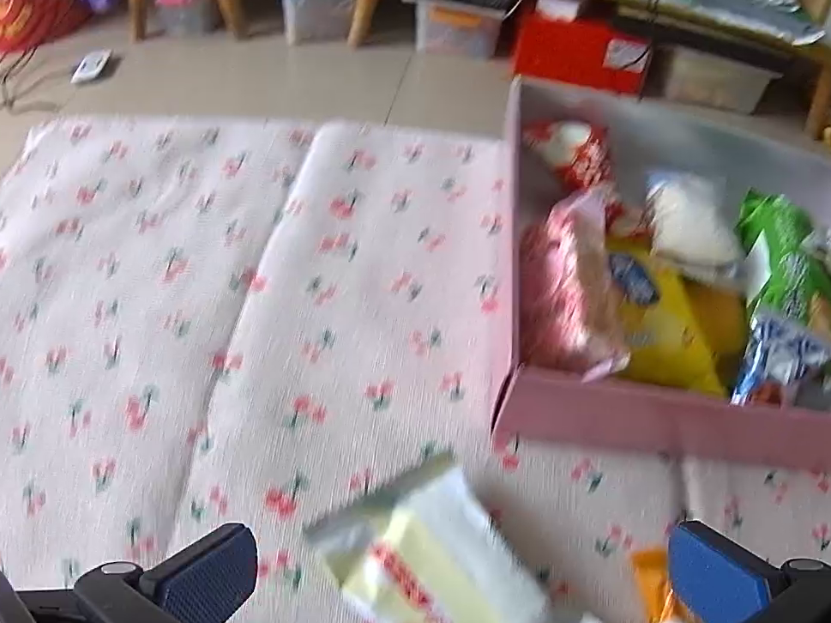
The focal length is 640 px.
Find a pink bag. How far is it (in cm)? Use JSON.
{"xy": [567, 294], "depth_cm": 23.6}
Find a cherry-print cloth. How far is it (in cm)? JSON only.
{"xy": [125, 329], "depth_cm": 25.6}
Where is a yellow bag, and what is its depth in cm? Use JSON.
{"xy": [665, 329], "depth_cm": 25.7}
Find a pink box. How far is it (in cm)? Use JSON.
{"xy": [725, 429], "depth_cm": 23.0}
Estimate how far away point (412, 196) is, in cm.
31.8
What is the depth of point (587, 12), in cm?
91.3
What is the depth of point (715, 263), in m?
0.276
